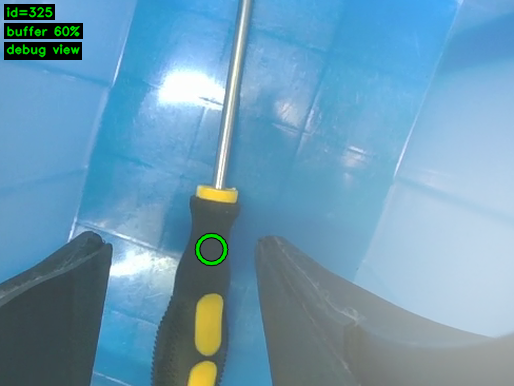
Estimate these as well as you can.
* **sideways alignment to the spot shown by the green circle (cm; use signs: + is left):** -1.2
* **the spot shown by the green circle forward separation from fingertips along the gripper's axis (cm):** 1.3
